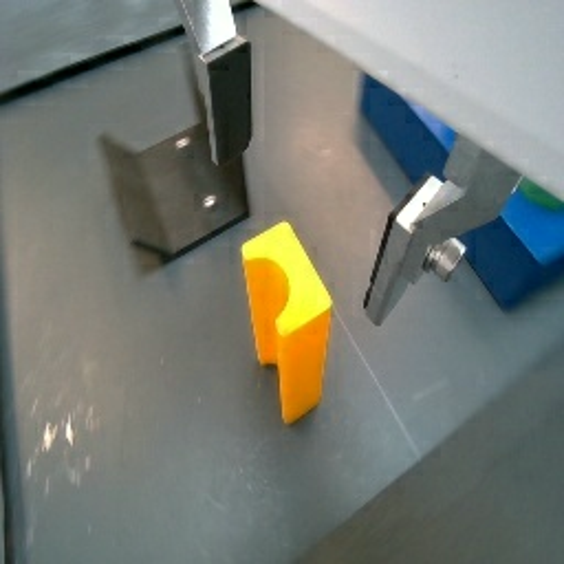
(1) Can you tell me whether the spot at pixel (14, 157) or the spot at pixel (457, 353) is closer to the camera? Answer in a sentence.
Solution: Measured from the camera, the closer of the spot at pixel (14, 157) and the spot at pixel (457, 353) is the spot at pixel (457, 353).
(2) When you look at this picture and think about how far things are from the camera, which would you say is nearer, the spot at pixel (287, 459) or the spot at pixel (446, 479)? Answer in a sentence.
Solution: Of the spot at pixel (287, 459) and the spot at pixel (446, 479), nearest the camera position is the spot at pixel (446, 479).
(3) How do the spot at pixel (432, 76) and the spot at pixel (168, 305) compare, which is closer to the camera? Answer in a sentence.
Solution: Of the spot at pixel (432, 76) and the spot at pixel (168, 305), the camera is closer to the spot at pixel (432, 76).
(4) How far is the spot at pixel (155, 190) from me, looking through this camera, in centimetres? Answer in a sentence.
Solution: In camera coordinates, the spot at pixel (155, 190) has a depth of 34.1 cm.
